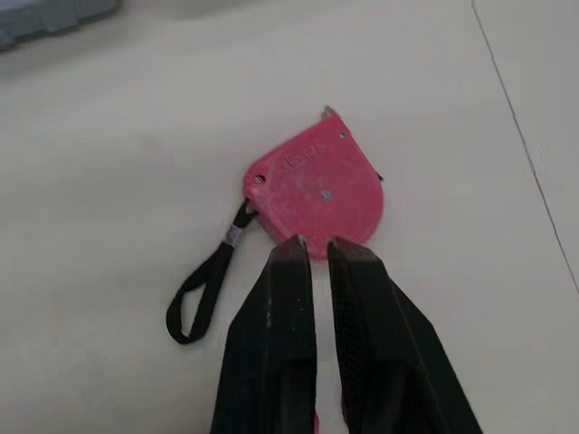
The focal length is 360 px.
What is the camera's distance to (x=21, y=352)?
125 mm

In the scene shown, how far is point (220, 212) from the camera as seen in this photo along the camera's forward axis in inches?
6.03

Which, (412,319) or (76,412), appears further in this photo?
(76,412)

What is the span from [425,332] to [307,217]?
0.301 feet

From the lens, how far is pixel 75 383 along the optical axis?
0.418 ft

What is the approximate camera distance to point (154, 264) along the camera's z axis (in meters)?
0.143

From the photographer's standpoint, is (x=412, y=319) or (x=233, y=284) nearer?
(x=412, y=319)

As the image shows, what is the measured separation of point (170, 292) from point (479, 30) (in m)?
0.241

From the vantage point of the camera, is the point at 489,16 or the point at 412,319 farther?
the point at 489,16

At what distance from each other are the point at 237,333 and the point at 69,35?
150 mm

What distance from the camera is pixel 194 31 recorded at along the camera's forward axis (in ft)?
0.531

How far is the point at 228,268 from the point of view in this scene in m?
0.150

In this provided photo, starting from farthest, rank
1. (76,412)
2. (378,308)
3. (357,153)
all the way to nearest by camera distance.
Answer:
(357,153)
(76,412)
(378,308)

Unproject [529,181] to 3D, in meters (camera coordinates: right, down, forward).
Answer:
(0.145, -0.023, 0.212)

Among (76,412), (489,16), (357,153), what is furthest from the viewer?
(489,16)

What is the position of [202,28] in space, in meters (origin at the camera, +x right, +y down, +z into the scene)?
(-0.041, -0.089, 0.163)

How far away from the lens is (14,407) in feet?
0.398

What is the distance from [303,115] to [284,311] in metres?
0.128

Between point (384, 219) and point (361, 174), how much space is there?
2.7 cm

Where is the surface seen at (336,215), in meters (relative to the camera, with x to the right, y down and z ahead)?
(0.020, -0.002, 0.157)

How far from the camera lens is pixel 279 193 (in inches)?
5.95

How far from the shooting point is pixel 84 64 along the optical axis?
0.145m

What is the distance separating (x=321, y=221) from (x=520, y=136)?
0.154 metres
